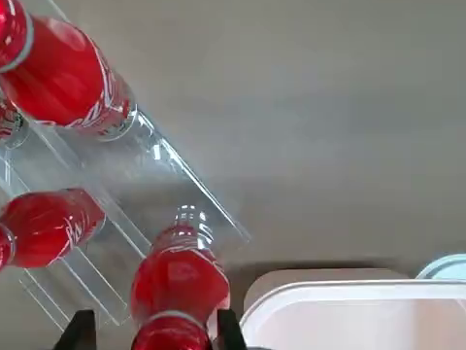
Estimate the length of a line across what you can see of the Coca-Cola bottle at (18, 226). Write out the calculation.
Real size ≈ 4.4 cm
Edges: (7, 204), (39, 267)
Apparent size = √((39 − 7)² + (267 − 204)²) = 71 px
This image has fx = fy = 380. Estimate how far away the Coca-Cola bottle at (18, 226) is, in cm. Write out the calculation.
Distance = focal length × real size / apparent size = 380 × 4.4 / 71 = 23.5 cm
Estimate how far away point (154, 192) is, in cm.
44.4
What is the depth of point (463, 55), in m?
0.41
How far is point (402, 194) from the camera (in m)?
0.43
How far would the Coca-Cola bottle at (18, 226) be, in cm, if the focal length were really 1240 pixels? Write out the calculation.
Distance = focal length × real size / apparent size = 1240 × 4.4 / 71 = 76.8 cm
